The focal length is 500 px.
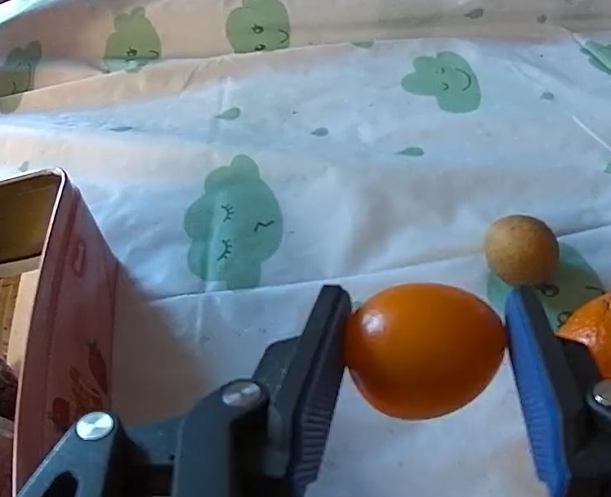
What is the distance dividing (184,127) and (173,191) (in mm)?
51

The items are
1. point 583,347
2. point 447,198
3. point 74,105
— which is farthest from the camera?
point 74,105

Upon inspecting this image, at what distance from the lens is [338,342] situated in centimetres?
10.7

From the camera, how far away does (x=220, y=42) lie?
0.309 meters

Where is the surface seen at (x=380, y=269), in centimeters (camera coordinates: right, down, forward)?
(2.7, 0.8, 18.3)

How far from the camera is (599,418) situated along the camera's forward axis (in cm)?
6.9

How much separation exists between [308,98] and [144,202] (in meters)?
0.108

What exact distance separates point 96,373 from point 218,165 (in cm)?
11.6

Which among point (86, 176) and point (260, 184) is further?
point (86, 176)

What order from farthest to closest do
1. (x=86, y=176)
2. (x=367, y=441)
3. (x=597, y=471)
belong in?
(x=86, y=176), (x=367, y=441), (x=597, y=471)

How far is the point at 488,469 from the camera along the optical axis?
5.01 inches

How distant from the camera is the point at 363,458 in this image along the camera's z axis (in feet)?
0.448

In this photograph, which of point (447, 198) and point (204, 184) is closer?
point (447, 198)

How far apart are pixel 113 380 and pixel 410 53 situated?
24.7 centimetres

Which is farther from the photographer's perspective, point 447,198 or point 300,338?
point 447,198

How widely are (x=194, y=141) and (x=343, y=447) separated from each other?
0.556 ft

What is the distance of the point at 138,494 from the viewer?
0.253 feet

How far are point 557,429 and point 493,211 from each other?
137mm

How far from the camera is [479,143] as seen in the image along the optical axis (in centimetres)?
22.3

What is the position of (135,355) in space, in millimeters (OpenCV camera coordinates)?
(-63, 40, 173)

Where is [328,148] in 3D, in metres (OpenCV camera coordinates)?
(0.011, -0.048, 0.236)

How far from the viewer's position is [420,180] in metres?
0.209

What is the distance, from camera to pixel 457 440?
5.32 inches
